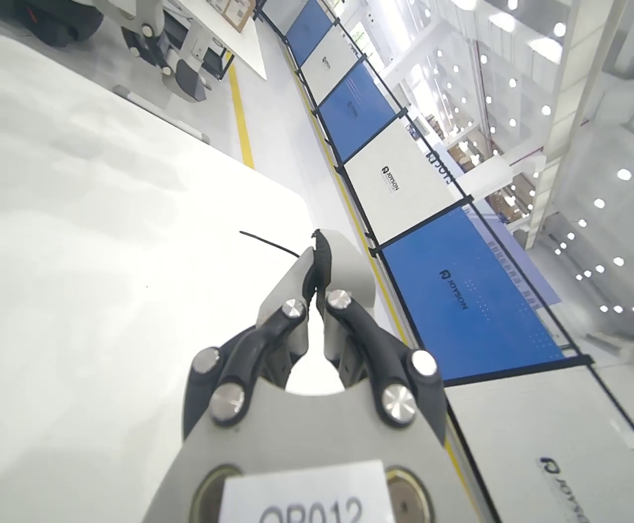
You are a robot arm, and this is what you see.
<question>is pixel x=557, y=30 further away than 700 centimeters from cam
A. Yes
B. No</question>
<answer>B</answer>
